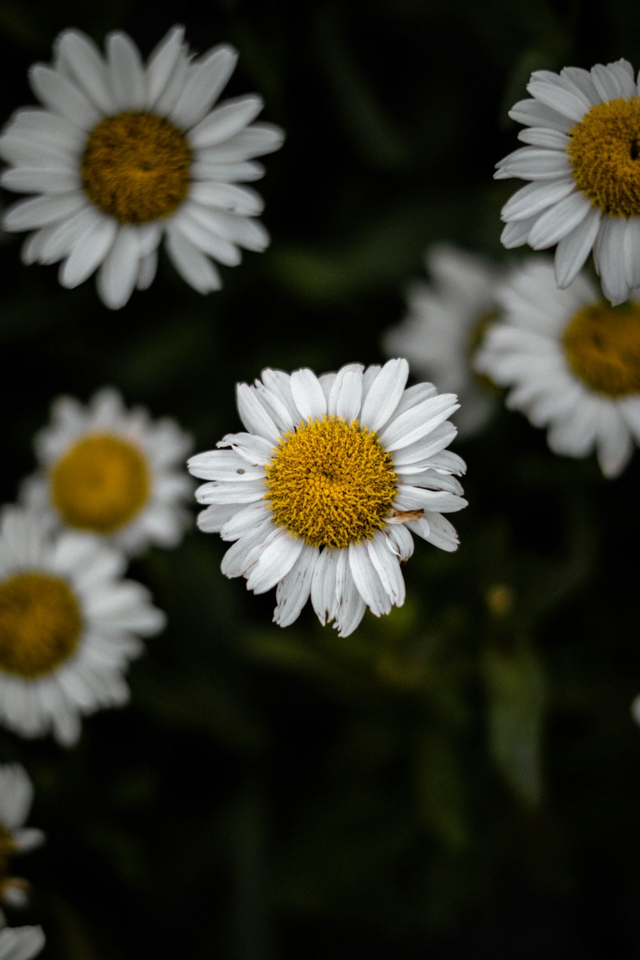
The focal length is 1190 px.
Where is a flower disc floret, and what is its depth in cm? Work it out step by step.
Location: (330, 483)
Opposite edges: (286, 432), (374, 531)
Span in pixels = √((374 - 286)² + (531 - 432)²) = 132 px
True span ≈ 2.4 cm
Distance = focal length × true span / span in pixels = 1190 × 2.4 / 132 = 21.6 cm
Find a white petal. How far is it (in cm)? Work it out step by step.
Location: (119, 269)
Opposite edges: (111, 307), (130, 226)
Span in pixels = √((130 - 111)² + (307 - 226)²) = 83 px
True span ≈ 1.8 cm
Distance = focal length × true span / span in pixels = 1190 × 1.8 / 83 = 25.8 cm
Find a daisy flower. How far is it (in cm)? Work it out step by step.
Location: (332, 487)
Opposite edges: (248, 587), (428, 383)
Span in pixels = √((428 - 248)² + (587 - 383)²) = 272 px
True span ≈ 4.9 cm
Distance = focal length × true span / span in pixels = 1190 × 4.9 / 272 = 21.4 cm
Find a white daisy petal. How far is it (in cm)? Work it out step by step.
Location: (126, 73)
Opposite edges: (116, 32), (134, 109)
Span in pixels = √((134 - 116)² + (109 - 32)²) = 79 px
True span ≈ 1.7 cm
Distance = focal length × true span / span in pixels = 1190 × 1.7 / 79 = 25.6 cm
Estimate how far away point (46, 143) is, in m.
0.255
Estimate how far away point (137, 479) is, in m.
0.336
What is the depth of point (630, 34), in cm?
26.9
